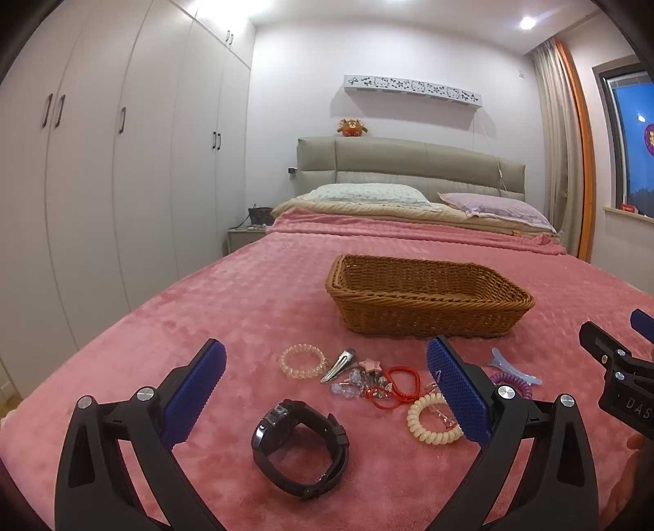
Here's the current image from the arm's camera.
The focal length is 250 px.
**Question:** Which is farther away in this picture, point (531, 234) or point (204, 213)? Tell me briefly.
**Answer:** Point (204, 213).

**Question:** Depth reading at point (379, 284)? No need to be exact. Tell me briefly.
**Answer:** Estimated at 43 cm.

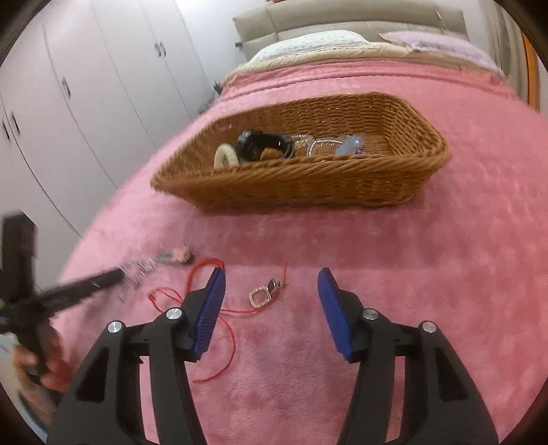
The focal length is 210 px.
**Question:** Which is farther away in this picture, point (197, 224) or point (404, 179)? Tell me briefly.
**Answer:** Point (197, 224).

**Question:** Depth reading at point (347, 342)? No need to be exact. Tell me briefly.
**Answer:** Estimated at 7 cm.

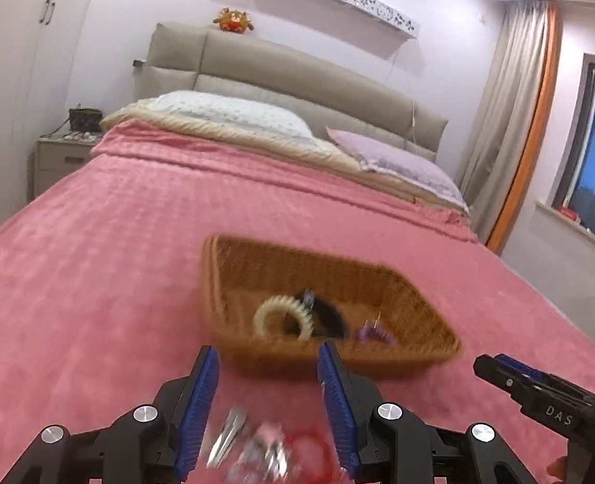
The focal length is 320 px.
**Question:** Which is farther away in this picture, point (281, 220) or point (357, 10)? Tell me briefly.
**Answer:** Point (357, 10).

**Question:** Depth reading at point (334, 402)? No need to be exact. Tell me briefly.
**Answer:** Estimated at 9 cm.

